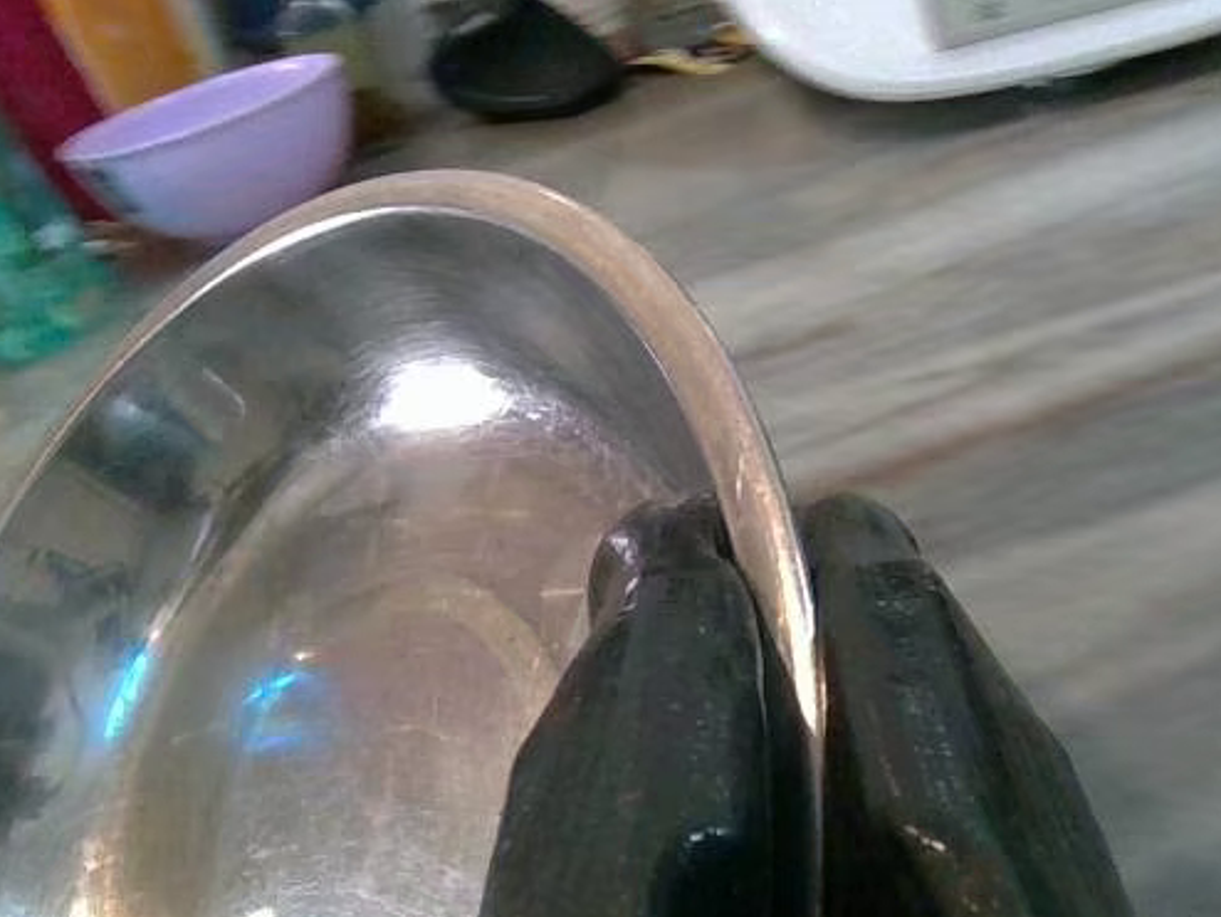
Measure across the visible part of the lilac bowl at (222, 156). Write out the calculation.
True span ~ 12.3 cm
Edge pixels: (103, 201), (349, 109)
Span in the image = sqrt((349 - 103)**2 + (201 - 109)**2) = 263 px
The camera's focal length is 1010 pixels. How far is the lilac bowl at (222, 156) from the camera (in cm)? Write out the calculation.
Depth = focal length * true span / span in the image = 1010 * 12.3 / 263 = 47.2 cm
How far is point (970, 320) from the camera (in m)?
0.258
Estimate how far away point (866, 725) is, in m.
0.065
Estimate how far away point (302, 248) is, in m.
0.138
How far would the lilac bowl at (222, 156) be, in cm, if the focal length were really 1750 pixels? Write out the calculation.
Depth = focal length * true span / span in the image = 1750 * 12.3 / 263 = 81.8 cm
